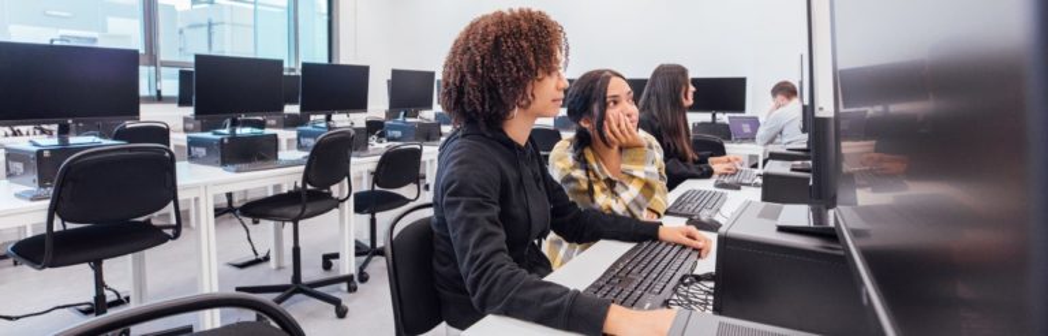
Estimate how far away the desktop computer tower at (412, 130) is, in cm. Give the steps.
Edges: (383, 130), (441, 131)
True size: about 35.3 cm
Size in the image = sqrt((441 - 383)^2 + (131 - 130)^2) = 58 px
Focal length: about 620 px
Distance = focal length * true size / size in the image = 620 * 35.3 / 58 = 377.3 cm
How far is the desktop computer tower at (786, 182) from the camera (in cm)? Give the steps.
Edges: (761, 185), (811, 185)
True size: about 13.8 cm
Size in the image = 811 - 761 = 50 px
Distance = focal length * true size / size in the image = 620 * 13.8 / 50 = 171.1 cm
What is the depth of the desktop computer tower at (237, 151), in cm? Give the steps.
Edges: (187, 148), (278, 148)
True size: about 39.3 cm
Size in the image = 278 - 187 = 91 px
Distance = focal length * true size / size in the image = 620 * 39.3 / 91 = 267.8 cm
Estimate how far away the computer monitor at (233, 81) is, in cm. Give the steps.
Edges: (194, 85), (283, 85)
True size: about 39.0 cm
Size in the image = 283 - 194 = 89 px
Distance = focal length * true size / size in the image = 620 * 39.0 / 89 = 271.7 cm
